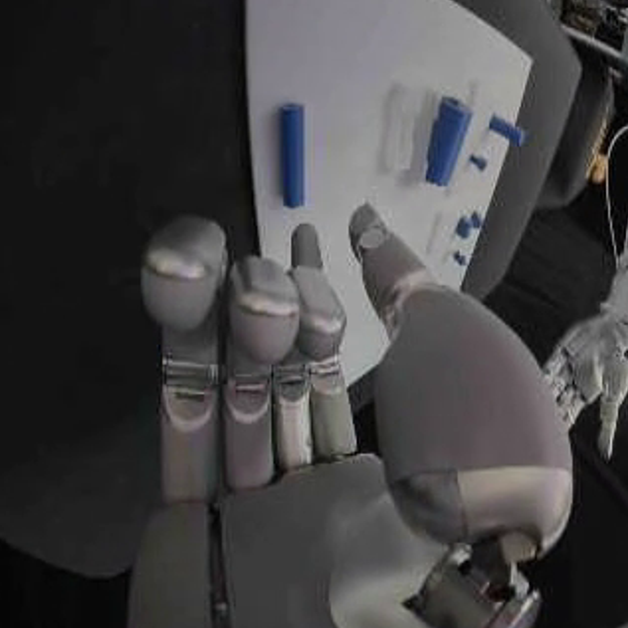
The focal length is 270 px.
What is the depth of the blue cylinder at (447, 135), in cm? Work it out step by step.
Actual size ≈ 6.1 cm
Edges: (433, 183), (458, 102)
Apparent size = √((458 - 433)² + (183 - 102)²) = 85 px
Depth = focal length × actual size / apparent size = 270 × 6.1 / 85 = 19.4 cm
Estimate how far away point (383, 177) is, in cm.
21.8
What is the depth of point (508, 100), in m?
0.277
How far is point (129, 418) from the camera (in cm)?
17.0
